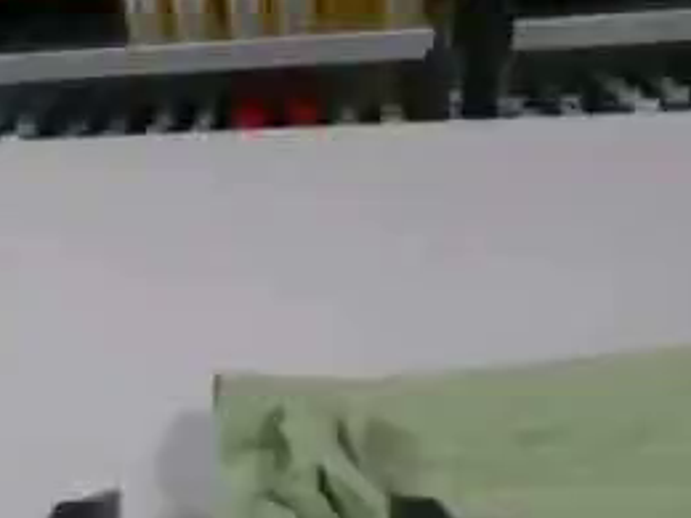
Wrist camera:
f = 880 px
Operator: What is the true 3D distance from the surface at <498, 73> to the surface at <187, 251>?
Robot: 34.2 inches
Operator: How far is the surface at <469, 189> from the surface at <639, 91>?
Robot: 39.6 inches
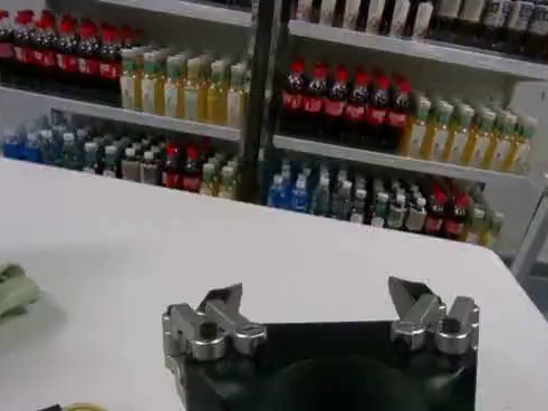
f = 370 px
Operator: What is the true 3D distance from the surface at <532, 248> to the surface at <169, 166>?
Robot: 48.9 inches
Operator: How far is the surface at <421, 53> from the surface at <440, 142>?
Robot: 11.5 inches
